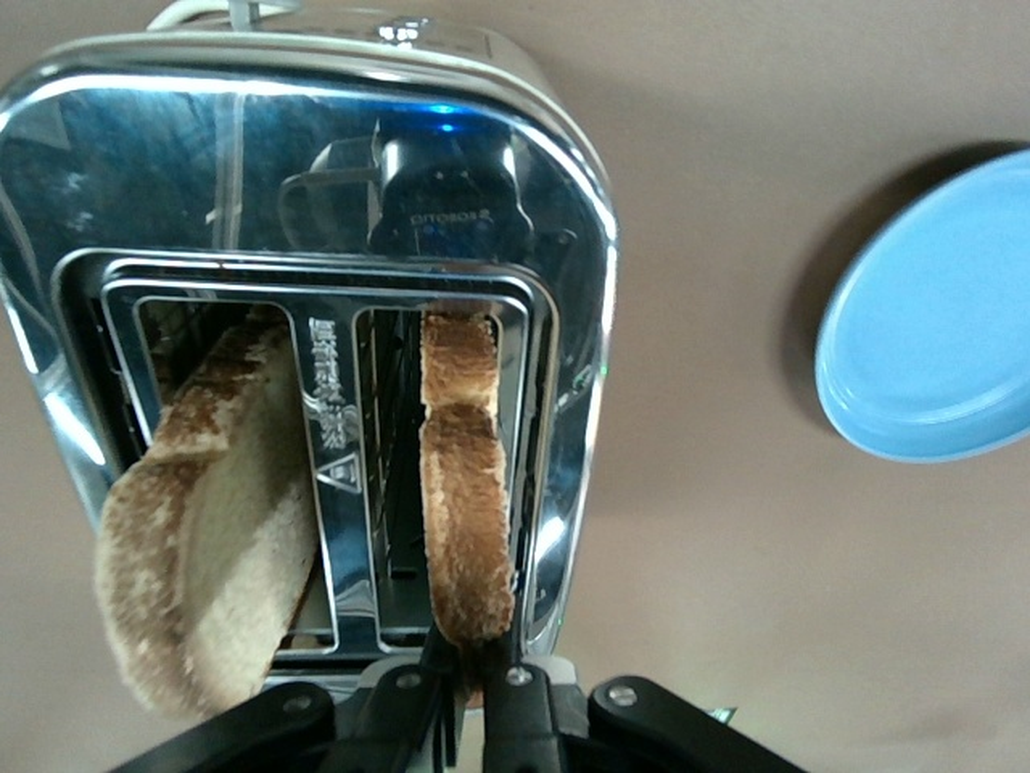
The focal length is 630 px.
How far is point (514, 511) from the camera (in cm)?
19.4
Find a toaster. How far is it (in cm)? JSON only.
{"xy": [306, 99], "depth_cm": 12.6}
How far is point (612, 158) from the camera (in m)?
0.313
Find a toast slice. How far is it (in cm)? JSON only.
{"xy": [465, 500], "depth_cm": 12.8}
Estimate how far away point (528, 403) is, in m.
0.171
